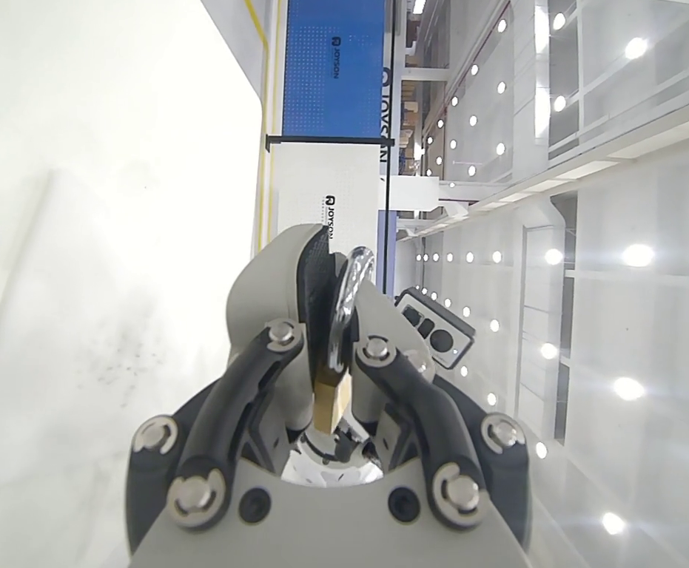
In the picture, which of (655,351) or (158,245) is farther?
(655,351)

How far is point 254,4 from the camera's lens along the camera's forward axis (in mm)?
2301

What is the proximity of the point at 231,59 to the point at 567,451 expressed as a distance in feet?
19.209

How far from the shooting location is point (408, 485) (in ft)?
0.215

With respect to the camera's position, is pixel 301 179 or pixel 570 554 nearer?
pixel 301 179

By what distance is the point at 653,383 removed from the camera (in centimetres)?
370.5

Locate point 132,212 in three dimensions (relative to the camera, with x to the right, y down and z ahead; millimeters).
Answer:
(-193, -65, 313)

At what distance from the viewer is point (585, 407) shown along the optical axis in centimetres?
450.1

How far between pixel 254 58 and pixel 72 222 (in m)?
2.761

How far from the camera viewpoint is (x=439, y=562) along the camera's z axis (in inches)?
2.18

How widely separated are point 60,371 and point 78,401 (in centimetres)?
3.6

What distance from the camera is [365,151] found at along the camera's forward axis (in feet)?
9.679

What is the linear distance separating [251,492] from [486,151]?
22.320 feet

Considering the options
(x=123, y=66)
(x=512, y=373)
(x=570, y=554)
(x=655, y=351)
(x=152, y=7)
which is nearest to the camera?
(x=123, y=66)

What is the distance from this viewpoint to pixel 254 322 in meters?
0.106

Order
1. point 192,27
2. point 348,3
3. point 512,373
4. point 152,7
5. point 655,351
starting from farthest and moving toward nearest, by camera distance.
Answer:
point 512,373 → point 655,351 → point 348,3 → point 192,27 → point 152,7

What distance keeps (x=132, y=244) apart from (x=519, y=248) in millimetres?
6068

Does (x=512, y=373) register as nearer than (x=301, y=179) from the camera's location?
No

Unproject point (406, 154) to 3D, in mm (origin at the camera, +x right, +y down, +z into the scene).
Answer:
(1151, -2382, 6412)

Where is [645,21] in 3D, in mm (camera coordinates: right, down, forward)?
(3244, -2805, 3380)

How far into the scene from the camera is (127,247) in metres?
0.311

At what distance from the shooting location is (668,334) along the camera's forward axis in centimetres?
355.8

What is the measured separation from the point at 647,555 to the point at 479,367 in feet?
10.901
